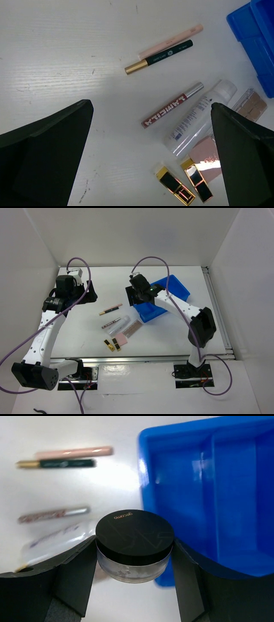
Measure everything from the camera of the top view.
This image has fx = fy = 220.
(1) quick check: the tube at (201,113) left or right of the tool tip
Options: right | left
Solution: right
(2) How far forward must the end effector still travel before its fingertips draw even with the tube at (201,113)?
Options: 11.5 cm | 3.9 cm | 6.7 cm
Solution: 11.5 cm
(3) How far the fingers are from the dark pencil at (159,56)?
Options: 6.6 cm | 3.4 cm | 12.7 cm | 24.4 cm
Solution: 24.4 cm
